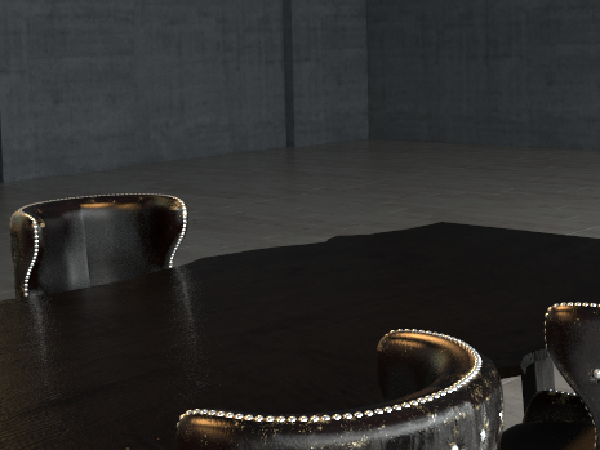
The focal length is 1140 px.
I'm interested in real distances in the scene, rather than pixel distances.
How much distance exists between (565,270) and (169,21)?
12462 mm

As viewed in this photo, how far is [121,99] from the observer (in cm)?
1443

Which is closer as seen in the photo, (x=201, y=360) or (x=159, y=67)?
(x=201, y=360)

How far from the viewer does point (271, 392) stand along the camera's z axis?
200cm

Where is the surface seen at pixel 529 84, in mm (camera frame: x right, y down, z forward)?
(3151, -1926, 15536)

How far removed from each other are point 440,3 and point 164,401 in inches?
591

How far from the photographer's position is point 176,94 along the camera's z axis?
1506 cm

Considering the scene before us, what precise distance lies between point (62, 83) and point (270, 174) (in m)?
2.73

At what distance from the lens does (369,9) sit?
56.8 ft

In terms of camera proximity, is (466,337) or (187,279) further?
(187,279)

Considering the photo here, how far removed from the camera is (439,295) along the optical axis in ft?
8.84

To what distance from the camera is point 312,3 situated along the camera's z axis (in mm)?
16512

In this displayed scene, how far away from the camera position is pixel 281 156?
15.3m

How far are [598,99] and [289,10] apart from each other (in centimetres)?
452

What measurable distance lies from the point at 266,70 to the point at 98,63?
9.98 ft

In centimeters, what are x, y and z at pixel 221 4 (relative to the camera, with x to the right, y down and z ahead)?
(-108, -301, 1547)

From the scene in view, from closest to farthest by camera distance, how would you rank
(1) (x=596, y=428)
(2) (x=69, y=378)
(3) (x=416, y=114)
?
1. (1) (x=596, y=428)
2. (2) (x=69, y=378)
3. (3) (x=416, y=114)

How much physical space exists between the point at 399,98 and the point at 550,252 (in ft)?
46.3

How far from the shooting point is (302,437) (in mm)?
1306

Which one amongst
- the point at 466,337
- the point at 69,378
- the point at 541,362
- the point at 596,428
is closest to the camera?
the point at 596,428

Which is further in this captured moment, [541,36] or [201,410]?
[541,36]

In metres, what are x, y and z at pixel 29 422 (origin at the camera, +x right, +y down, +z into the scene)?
(-0.44, 0.32, 1.88)

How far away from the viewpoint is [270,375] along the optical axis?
2.10 m
